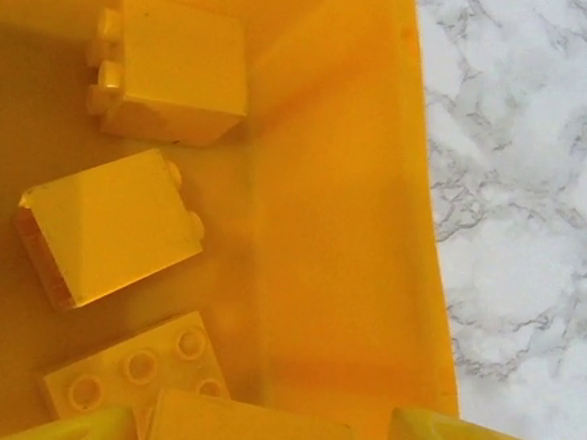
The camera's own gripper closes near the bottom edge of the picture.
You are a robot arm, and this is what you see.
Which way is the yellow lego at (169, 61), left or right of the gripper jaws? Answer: left
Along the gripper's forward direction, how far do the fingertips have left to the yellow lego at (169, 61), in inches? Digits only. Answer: 3.7
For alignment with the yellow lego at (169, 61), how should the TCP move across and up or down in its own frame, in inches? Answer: 1.1 to the left, 2.0 up
